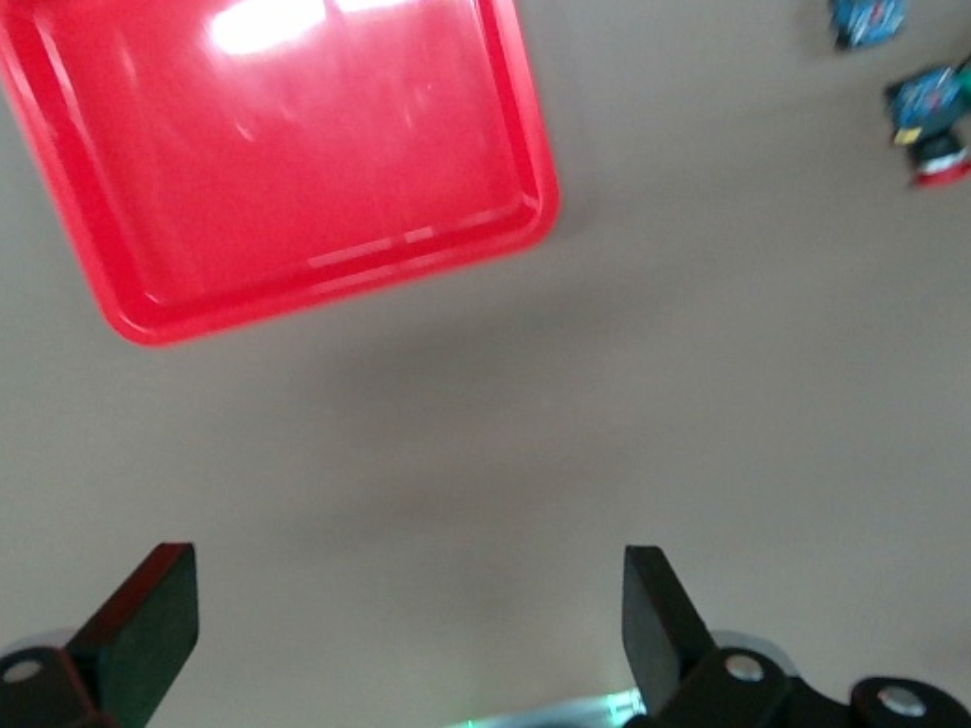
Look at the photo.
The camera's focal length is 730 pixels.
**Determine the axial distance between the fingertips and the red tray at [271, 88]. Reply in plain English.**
34.8 centimeters forward.

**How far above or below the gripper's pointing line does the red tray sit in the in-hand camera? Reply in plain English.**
Offset is 16.9 centimeters up.

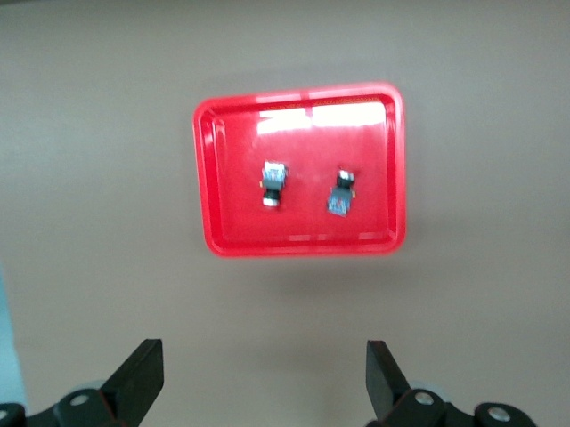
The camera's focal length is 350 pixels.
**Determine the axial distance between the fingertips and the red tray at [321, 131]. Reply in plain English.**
41.0 centimeters forward.

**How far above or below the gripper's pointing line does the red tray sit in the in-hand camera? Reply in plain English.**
Offset is 16.6 centimeters up.

